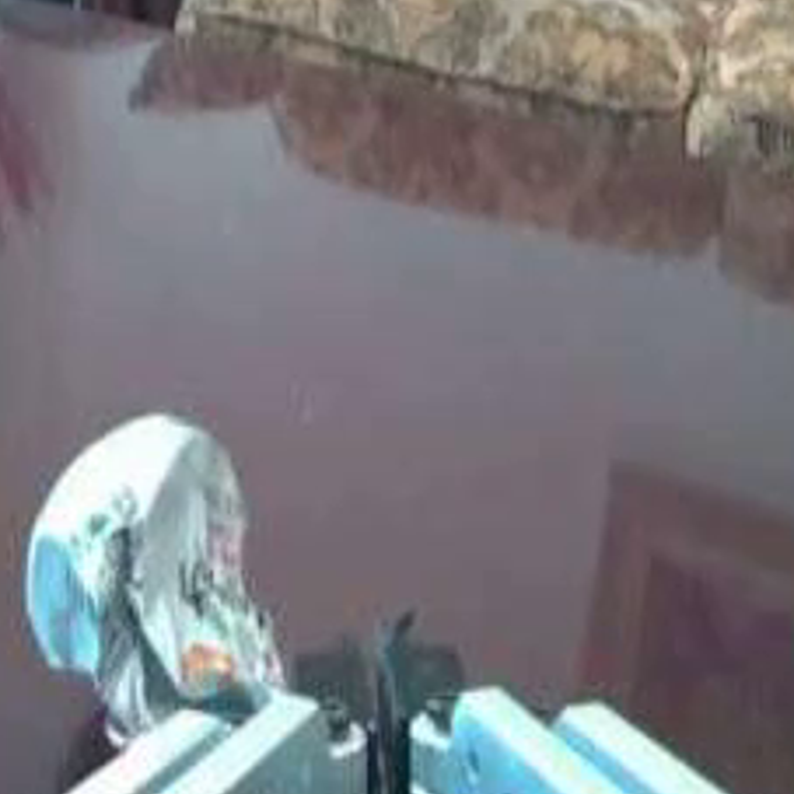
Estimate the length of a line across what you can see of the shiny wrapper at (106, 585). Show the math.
Real size ≈ 4.7 cm
Opposite edges: (30, 604), (241, 554)
Size in pixels = sqrt((241 - 30)^2 + (604 - 554)^2) = 217 px
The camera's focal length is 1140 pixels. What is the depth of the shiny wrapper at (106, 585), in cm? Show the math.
Distance from the camera = focal length * real size / size in pixels = 1140 * 4.7 / 217 = 24.7 cm
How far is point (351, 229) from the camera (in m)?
0.576
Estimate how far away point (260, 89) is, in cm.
73.5
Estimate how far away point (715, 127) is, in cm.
103.0
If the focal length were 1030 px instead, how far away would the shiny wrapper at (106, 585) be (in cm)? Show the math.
Distance from the camera = focal length * real size / size in pixels = 1030 * 4.7 / 217 = 22.3 cm
